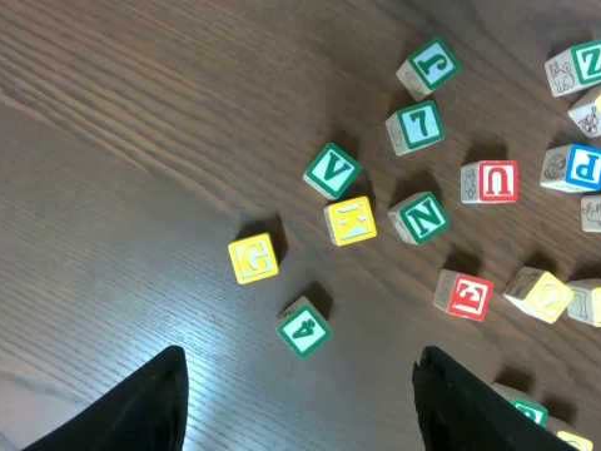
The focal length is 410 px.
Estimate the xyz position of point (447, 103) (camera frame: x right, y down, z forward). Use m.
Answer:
(0.118, -0.098, 0.327)

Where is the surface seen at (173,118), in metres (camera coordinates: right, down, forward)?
(-0.099, -0.083, 0.315)

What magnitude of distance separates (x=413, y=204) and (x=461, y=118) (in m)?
0.09

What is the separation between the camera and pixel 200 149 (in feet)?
1.04

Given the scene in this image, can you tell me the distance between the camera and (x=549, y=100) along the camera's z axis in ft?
1.09

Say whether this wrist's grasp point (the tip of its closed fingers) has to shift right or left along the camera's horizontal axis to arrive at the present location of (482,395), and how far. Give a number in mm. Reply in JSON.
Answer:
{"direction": "right", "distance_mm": 33}

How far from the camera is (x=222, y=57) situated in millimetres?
316

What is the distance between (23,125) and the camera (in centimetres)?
30.8

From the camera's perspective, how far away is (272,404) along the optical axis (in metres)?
0.32

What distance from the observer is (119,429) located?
0.06 metres

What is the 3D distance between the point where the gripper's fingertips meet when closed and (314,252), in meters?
0.23

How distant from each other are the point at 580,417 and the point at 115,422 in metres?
0.40

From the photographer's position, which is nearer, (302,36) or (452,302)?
(452,302)

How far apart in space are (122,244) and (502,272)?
0.30 metres

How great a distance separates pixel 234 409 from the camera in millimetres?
322

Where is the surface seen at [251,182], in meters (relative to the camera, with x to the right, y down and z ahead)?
(-0.039, -0.034, 0.319)

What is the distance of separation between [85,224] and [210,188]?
0.10m

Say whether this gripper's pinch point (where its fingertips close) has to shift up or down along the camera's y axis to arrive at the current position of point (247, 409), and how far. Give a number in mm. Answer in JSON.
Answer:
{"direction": "down", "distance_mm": 112}

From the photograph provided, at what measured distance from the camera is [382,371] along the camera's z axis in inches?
12.91

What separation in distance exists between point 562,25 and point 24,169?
0.45 metres

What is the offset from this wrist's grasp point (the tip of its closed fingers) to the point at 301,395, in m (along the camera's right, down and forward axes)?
(0.002, 0.102, 0.229)

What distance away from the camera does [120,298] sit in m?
0.32

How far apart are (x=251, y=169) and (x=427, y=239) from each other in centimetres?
14.4

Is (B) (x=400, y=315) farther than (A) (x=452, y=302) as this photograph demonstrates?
Yes
